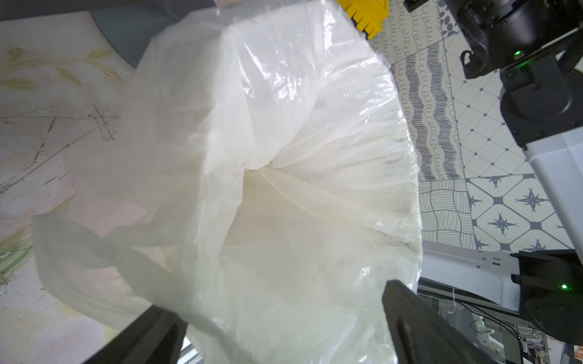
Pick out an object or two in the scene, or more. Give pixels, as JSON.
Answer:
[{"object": "translucent bag", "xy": [284, 157]}]

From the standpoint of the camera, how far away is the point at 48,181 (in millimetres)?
235

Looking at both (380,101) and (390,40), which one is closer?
(380,101)

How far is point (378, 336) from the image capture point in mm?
151

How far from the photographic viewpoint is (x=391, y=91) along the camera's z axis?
186 millimetres

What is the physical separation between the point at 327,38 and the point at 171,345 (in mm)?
171

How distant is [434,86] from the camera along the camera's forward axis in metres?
0.598

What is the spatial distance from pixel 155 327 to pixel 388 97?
21.7 centimetres

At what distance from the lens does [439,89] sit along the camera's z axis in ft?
1.935

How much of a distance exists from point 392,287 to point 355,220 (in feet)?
0.464

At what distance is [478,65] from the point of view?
0.230 meters

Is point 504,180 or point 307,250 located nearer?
point 307,250

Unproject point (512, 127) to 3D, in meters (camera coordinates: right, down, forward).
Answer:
(0.248, -0.052, 0.225)

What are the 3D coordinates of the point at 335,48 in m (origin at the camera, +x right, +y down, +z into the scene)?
(0.034, -0.085, 0.145)

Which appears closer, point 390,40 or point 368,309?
point 368,309

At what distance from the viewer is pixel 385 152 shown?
22.1 centimetres

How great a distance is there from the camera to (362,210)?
0.752 ft

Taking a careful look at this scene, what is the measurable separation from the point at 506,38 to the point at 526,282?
1.030 ft
